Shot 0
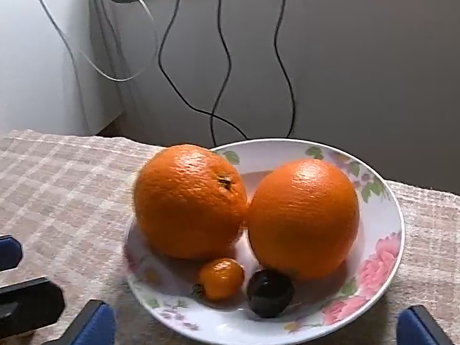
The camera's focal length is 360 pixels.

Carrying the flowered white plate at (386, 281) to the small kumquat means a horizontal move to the left in the frame.
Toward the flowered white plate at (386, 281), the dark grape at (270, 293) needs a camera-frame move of 0.061 meters to the right, 0.007 meters up and 0.010 meters back.
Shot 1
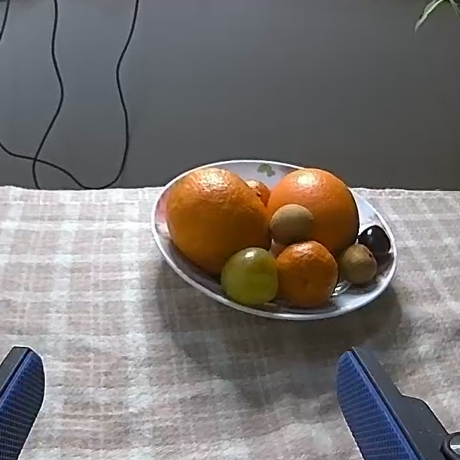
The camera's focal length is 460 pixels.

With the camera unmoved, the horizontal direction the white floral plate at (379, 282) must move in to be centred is left.
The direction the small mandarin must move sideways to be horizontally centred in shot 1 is left.
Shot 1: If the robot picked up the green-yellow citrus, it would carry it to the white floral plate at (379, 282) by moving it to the right in the frame.
